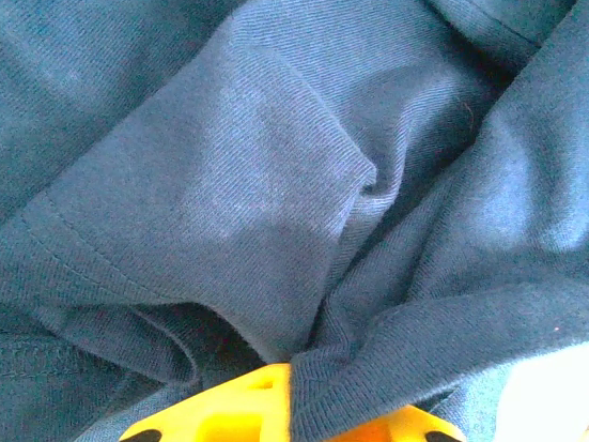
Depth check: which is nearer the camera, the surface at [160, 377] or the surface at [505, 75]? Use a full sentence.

Of the surface at [505, 75] and the surface at [160, 377], the one nearer the lens is the surface at [160, 377].

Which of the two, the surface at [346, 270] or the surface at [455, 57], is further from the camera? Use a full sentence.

Between the surface at [346, 270] and the surface at [455, 57], the object deeper in the scene is the surface at [455, 57].

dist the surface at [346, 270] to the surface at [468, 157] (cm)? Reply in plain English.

Straight-line distance, the surface at [346, 270] to the surface at [468, 157]: 4.7 centimetres.

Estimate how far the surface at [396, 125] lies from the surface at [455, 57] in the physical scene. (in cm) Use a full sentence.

The straight-line distance between the surface at [455, 57] and the surface at [396, 125] is 4.9 centimetres.

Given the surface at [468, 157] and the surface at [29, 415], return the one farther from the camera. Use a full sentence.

Between the surface at [468, 157] and the surface at [29, 415], the more distant from the lens is the surface at [468, 157].

